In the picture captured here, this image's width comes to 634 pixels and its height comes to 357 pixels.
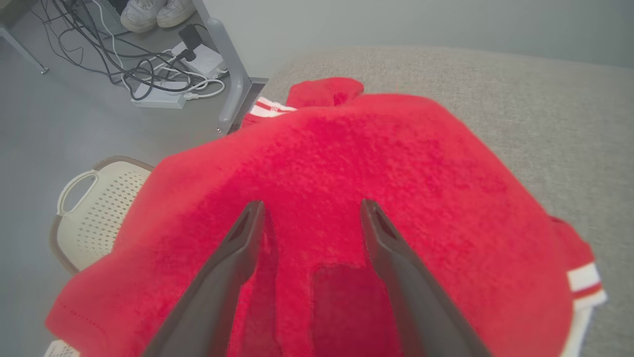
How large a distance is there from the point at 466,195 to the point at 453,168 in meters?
0.012

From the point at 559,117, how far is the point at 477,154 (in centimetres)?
15.5

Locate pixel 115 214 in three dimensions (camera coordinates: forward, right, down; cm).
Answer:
(55.6, -47.4, 6.2)

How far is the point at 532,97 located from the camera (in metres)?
0.194

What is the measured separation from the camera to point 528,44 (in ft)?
1.321

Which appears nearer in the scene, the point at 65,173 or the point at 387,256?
the point at 387,256

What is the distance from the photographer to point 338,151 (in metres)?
0.104

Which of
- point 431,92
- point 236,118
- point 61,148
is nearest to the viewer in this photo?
point 431,92

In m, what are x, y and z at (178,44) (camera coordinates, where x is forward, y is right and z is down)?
(0.876, -0.511, -0.534)

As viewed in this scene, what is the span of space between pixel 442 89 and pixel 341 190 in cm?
17.1

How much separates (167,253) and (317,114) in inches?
3.53

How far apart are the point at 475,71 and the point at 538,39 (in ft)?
1.065

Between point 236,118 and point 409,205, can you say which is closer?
point 409,205

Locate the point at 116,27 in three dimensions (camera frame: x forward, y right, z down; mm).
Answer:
(938, -814, -658)

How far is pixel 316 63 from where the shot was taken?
266mm

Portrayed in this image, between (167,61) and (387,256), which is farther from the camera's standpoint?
(167,61)

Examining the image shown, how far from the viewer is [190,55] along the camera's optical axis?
0.823 metres

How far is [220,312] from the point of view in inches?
2.48

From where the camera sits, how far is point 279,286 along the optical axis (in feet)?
0.356

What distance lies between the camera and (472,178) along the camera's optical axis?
3.83 inches

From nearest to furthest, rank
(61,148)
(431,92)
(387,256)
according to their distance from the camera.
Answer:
(387,256) < (431,92) < (61,148)

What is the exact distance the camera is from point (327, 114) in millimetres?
102

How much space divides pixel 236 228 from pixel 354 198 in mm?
50
